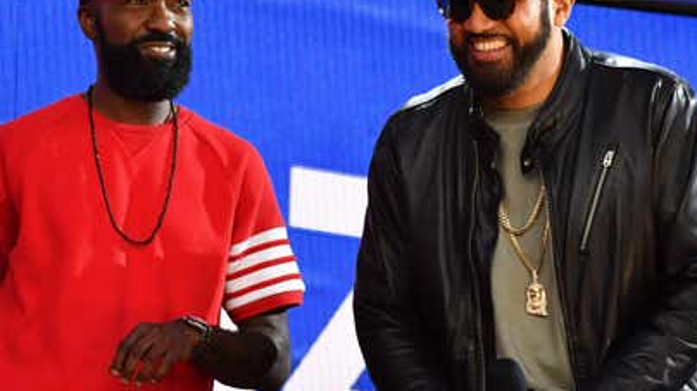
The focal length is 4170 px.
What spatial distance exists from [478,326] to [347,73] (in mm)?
7323

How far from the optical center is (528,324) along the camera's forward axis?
877cm

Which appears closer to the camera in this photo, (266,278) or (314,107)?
(266,278)

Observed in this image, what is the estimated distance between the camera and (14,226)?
369 inches

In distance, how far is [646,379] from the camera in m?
8.50

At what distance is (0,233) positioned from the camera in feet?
30.6

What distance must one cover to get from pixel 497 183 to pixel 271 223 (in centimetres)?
86

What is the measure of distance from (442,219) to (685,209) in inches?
22.9

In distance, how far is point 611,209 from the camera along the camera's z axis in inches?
346

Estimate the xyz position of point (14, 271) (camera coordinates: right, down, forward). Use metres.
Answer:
(-0.74, 0.17, 9.19)

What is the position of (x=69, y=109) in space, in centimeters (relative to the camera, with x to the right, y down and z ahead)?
(-64, -20, 962)

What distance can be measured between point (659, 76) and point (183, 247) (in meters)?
1.11

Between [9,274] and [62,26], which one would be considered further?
[62,26]

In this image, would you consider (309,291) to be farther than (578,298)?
Yes

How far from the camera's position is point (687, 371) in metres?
8.63

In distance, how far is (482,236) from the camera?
8.88m

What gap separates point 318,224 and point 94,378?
6797mm

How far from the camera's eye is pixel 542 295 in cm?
875

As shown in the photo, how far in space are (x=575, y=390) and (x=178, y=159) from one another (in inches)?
50.2

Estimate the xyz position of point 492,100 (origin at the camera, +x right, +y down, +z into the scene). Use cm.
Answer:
(31, -21, 907)

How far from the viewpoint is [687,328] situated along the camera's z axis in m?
8.62
